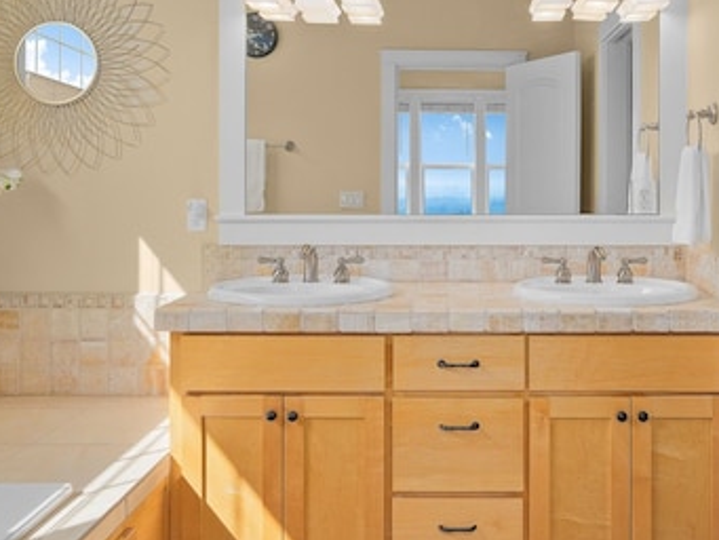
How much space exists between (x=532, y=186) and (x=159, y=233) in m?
1.25

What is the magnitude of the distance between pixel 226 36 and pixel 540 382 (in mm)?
1517

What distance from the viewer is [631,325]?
2.27 m

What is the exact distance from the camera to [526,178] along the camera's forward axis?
2.81 meters

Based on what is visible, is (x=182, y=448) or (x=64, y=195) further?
(x=64, y=195)

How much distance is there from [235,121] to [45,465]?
1197 millimetres

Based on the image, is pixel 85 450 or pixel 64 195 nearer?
pixel 85 450

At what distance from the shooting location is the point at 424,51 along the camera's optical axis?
280 centimetres

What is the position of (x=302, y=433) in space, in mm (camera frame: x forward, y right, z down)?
(2369, -147, 433)

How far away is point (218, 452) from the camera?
2395 millimetres

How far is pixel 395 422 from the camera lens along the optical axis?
235cm

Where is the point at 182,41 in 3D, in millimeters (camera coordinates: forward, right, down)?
(2874, -584, -762)

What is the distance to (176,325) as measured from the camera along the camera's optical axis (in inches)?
93.2

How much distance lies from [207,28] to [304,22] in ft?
1.06

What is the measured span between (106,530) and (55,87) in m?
1.55

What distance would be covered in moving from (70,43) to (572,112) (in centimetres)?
168

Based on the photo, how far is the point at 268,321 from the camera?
7.73ft

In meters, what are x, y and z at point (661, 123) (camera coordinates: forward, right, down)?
(2.75, 1.00, -0.48)

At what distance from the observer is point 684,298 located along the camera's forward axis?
7.93ft

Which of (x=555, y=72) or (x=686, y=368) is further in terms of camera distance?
(x=555, y=72)

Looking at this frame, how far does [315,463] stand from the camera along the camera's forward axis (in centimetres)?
238
